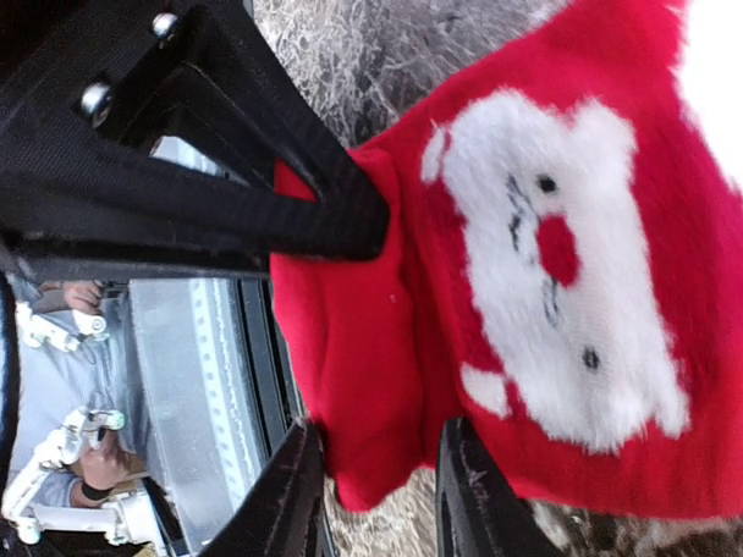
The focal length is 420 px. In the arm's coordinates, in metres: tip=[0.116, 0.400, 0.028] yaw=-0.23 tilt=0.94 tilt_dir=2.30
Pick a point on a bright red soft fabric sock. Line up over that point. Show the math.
Bright red soft fabric sock: pixel (571, 292)
Going straight down, the gripper lands at: (384, 443)
Error right in the image: about 0.031 m
Error up in the image: about 0.032 m
Image right, in the arm's axes = (cos(yaw), sin(yaw)) = (cos(-0.23), sin(-0.23)) = (0.974, -0.228)
Image up, in the arm's axes = (-sin(yaw), cos(yaw)) = (0.228, 0.974)
Move = error right * image right + error up * image up = 0.031 * (0.974, -0.228) + 0.032 * (0.228, 0.974) = (0.037, 0.024) m
Target = tip + move = (0.116, 0.400) + (0.037, 0.024) = (0.153, 0.424) m
Distance to move = sqrt(0.037^2 + 0.024^2) = 0.044 m
Lined up before moving (within 0.02 m)? 0.044 >= 0.02, so no
